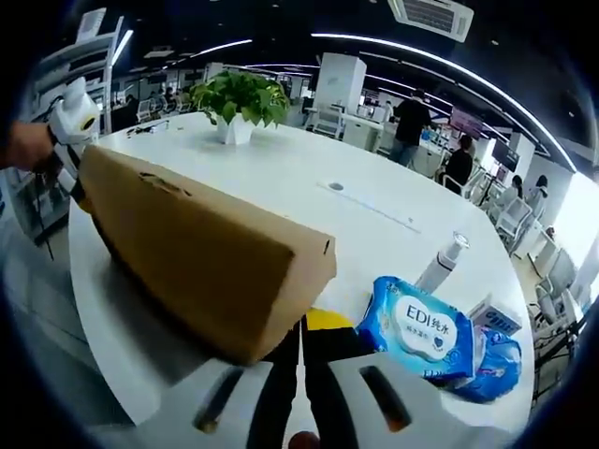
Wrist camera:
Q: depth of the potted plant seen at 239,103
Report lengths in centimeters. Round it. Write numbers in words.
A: fifty-six centimetres
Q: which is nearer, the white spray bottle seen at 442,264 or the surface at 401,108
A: the white spray bottle seen at 442,264
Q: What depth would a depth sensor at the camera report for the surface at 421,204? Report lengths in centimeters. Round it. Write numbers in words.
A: fifty-four centimetres
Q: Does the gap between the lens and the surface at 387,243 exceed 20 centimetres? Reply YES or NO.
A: YES
